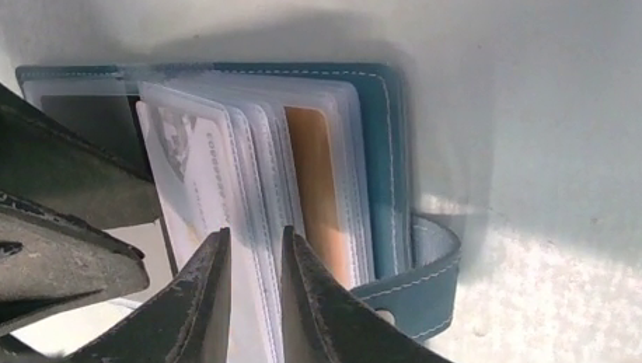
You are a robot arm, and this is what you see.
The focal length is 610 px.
Give me the depth of the spot at (581,170). [centimetres] Tell me briefly.
About 13.5 cm.
I'd like to know the distance between the spot at (589,67) and the spot at (415,53). [centimetres] Tell me briefly.
It's about 3.7 cm.
Is the spot at (327,325) more distant from the camera than 20 cm? Yes or no?
No
depth check: the spot at (592,262) vs the spot at (321,316), which is farther
Tell me briefly.
The spot at (592,262) is deeper.
